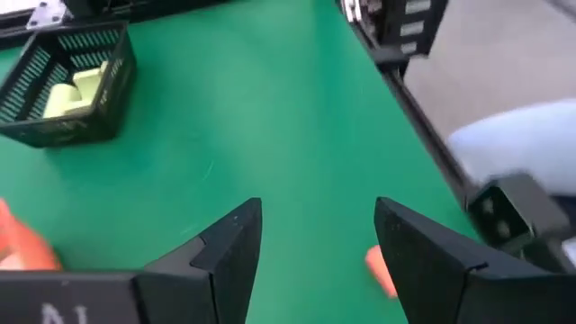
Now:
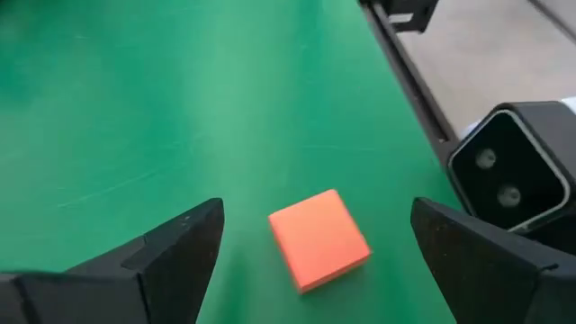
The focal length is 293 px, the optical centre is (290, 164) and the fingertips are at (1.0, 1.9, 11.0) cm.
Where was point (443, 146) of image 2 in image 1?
[459, 190]
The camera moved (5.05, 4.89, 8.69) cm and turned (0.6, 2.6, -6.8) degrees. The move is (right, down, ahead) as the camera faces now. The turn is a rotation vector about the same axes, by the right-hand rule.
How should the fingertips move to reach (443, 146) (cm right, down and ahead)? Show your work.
Match in image 1: (459, 190)
Lens distortion: small
Without the rotation = (459, 190) rotated by (-0.6, -2.6, 6.8) degrees = (438, 211)
Shift in y = 211 - 146 = 65 px
Pixels from centre = 211 - 164 = 47 px
Depth = (focal length * move down - pixels from centre * move ahead) / shift = (293 * 4.89 - 47 * 8.69) / 65 = (1432.77 - 408.43) / 65 = 1024.34 / 65 = 15.8 cm
Right of the camera = (x - centre x) * depth / focal length = (443 - 290) * 15.8 / 293 = 8.3 cm
Down from the camera = (y - centre y) * depth / focal length = (146 - 164) * 15.8 / 293 = -1.0 cm
From the fingertips = (right, down, depth) - fingertips = (8.3, -1.0, 15.8) - (1.0, 1.9, 11.0) = (7.3, -2.9, 4.8) cm
Between the fingers? no
